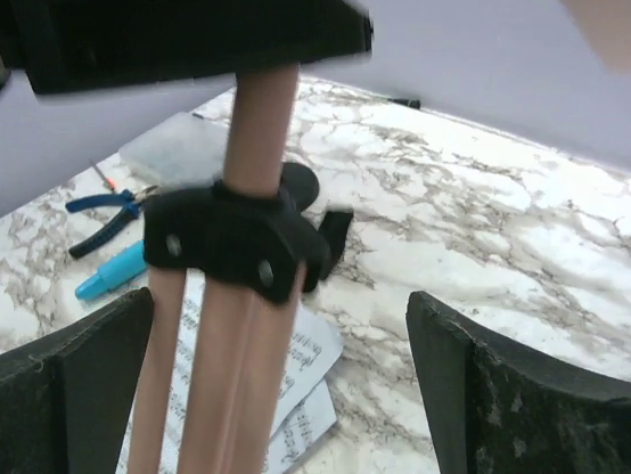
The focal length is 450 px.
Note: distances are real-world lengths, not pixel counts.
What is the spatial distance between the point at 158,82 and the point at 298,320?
0.37m

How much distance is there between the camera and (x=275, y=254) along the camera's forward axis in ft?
0.42

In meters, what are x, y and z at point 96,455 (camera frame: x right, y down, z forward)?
(-0.051, 0.050, 0.099)

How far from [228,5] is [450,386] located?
110 millimetres

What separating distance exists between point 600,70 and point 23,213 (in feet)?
2.72

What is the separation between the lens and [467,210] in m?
0.55

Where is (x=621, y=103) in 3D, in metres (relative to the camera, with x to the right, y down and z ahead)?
(0.360, -0.158, 0.535)

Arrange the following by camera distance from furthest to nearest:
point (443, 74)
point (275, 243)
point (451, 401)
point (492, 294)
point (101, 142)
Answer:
point (101, 142) → point (443, 74) → point (492, 294) → point (275, 243) → point (451, 401)

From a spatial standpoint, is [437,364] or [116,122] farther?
[116,122]

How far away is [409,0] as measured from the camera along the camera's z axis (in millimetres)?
656

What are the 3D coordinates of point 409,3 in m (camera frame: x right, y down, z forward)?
(0.137, -0.341, 0.659)

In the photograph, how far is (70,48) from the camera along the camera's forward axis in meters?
0.11

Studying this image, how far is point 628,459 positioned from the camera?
5.4 centimetres

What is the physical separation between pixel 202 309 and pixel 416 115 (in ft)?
2.13

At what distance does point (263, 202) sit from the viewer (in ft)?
0.43

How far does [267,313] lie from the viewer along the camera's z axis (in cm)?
13.8

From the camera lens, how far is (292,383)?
1.343 ft

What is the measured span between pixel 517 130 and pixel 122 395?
26.10 inches

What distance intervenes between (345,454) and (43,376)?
0.33m

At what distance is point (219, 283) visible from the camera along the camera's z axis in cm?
13.7

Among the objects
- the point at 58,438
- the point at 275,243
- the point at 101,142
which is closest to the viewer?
the point at 58,438

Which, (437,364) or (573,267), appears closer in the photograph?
(437,364)

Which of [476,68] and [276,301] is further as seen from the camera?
[476,68]
